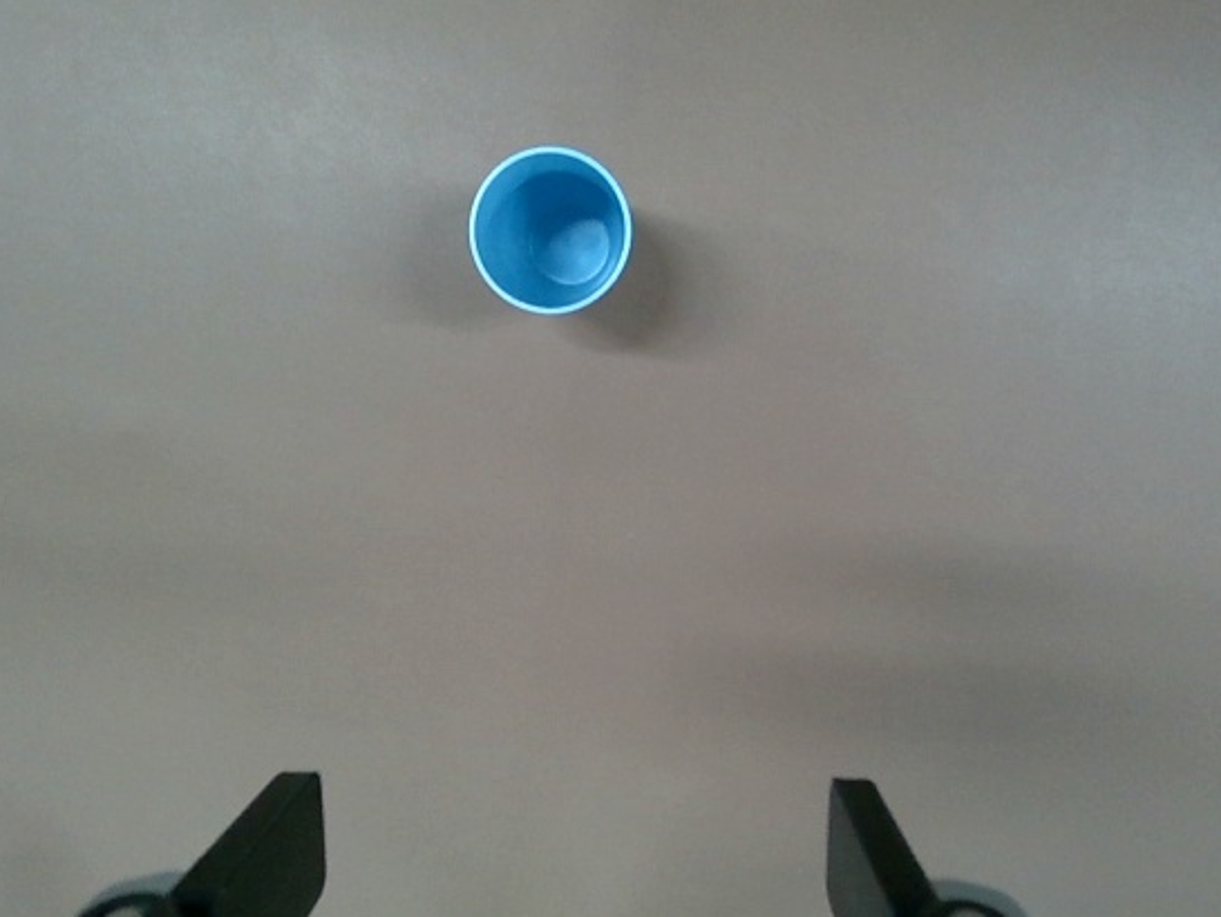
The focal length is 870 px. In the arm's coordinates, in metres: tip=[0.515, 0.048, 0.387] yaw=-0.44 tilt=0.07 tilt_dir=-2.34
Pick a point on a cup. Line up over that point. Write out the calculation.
Cup: at (553, 231)
Spot straight below the gripper: (630, 466)
Offset right in the picture ≈ -0.044 m
Offset up in the picture ≈ 0.144 m
Picture right, in the arm's axes = (cos(yaw), sin(yaw)) = (cos(-0.44), sin(-0.44)) = (0.905, -0.426)
Picture up, in the arm's axes = (-sin(yaw), cos(yaw)) = (0.426, 0.905)
Move = offset right · picture right + offset up · picture up = -0.044 · (0.905, -0.426) + 0.144 · (0.426, 0.905) = (0.022, 0.149) m
Goal = tip + move = (0.515, 0.048) + (0.022, 0.149) = (0.537, 0.197) m
Length of the move = √(0.022² + 0.149²) = 0.151 m
Already lined up (within 0.02 m)? 0.151 ≥ 0.02, so no
